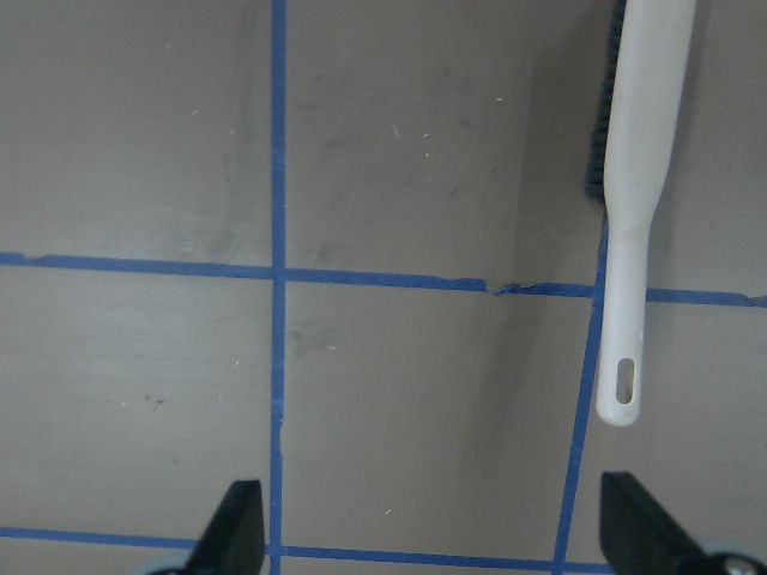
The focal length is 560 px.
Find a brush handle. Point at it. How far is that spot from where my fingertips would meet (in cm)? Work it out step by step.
Where the fingertips would meet: pixel (427, 489), depth ~ 16.0 cm
Brush handle: pixel (618, 392), depth ~ 33.6 cm
Ahead = object depth - fingertip depth = 33.6 - 16.0 = 17.6 cm
Right of the fingertips ~ 12.9 cm
Down from the fingertips ~ 0.5 cm
Total distance = sqrt(ahead**2 + right**2 + down**2) = sqrt(17.6**2 + 12.9**2 + 0.5**2) = 21.8 cm
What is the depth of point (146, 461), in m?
0.45
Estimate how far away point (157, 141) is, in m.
0.39
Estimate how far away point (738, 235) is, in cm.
39.7
